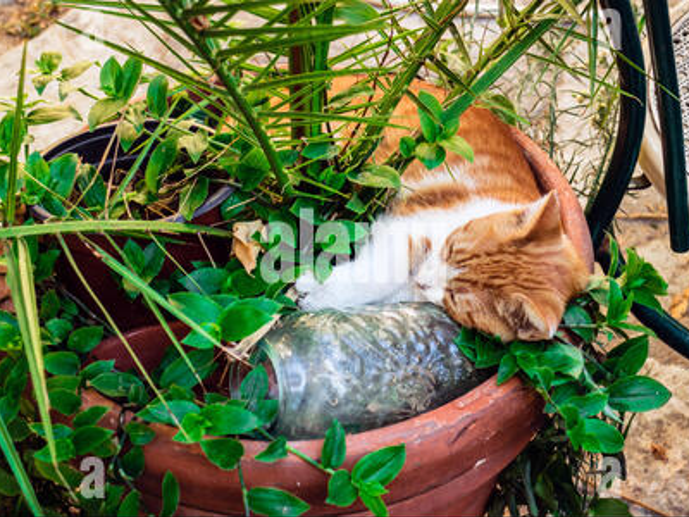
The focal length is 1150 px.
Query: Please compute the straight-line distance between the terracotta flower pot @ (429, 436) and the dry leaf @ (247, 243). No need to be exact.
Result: approx. 199 mm
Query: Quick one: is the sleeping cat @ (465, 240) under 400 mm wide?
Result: yep
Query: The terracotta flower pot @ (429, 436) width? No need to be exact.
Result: approx. 343 mm
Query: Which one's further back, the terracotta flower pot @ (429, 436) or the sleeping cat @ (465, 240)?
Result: the sleeping cat
